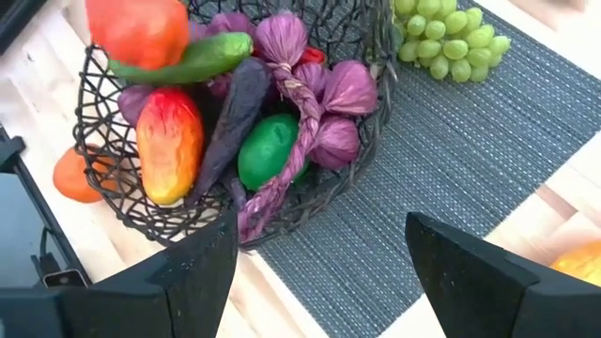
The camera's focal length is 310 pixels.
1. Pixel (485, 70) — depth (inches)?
Roughly 11.1 in.
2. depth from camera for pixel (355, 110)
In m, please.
I'd estimate 0.256 m.
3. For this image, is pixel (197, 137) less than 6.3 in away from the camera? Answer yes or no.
No
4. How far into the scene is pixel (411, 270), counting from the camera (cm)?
Looks like 30.3 cm.
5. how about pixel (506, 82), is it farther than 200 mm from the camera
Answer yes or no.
Yes
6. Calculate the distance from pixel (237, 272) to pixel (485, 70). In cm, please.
Approximately 33.3 cm.
